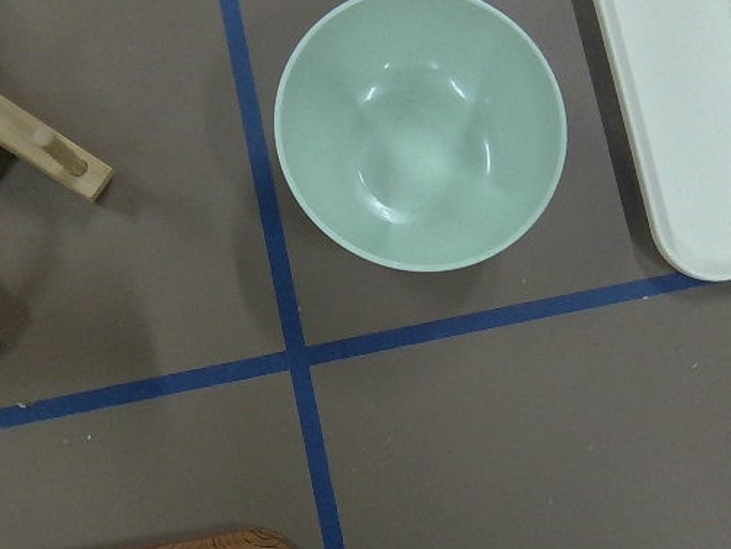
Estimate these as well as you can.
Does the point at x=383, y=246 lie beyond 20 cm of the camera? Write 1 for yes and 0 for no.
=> 1
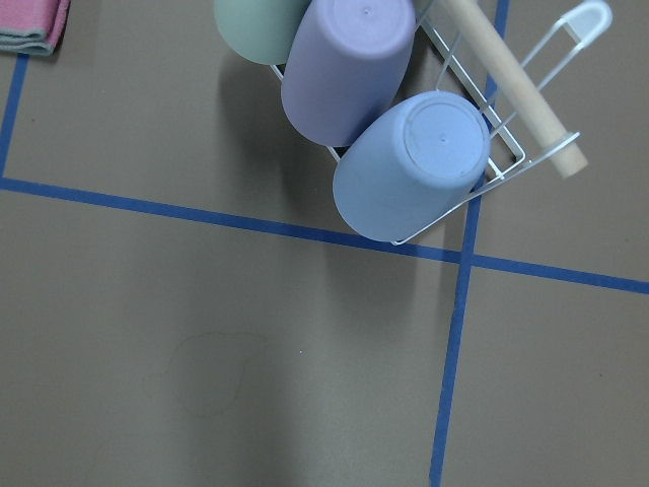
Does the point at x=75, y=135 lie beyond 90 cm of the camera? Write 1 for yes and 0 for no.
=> 0
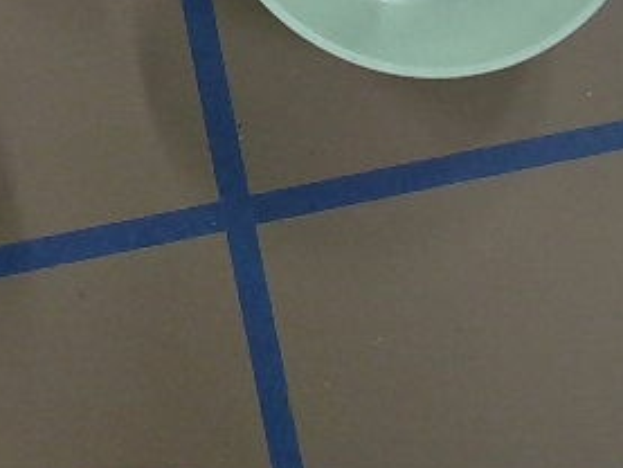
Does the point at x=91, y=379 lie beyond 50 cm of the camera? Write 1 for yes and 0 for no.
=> 0
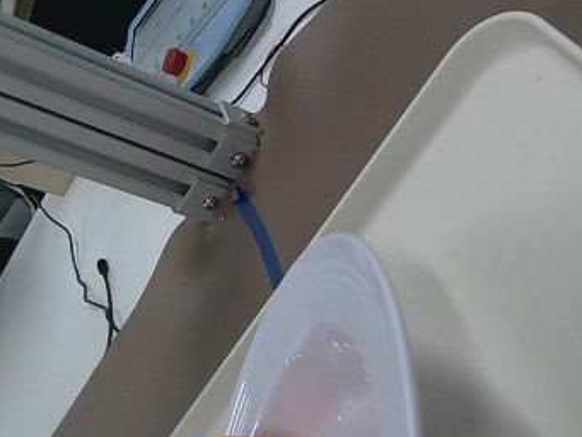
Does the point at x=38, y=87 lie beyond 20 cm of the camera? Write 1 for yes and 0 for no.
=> 1
